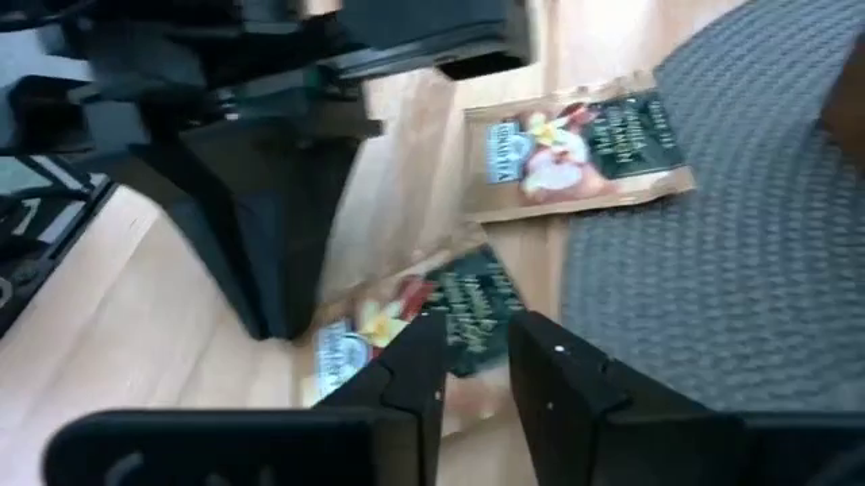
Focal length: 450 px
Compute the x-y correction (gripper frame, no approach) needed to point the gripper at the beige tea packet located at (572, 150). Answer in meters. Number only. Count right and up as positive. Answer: (0.041, 0.031)
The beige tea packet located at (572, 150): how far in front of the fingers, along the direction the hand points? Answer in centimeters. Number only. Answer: 7.1
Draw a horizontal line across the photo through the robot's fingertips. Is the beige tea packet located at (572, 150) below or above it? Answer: above
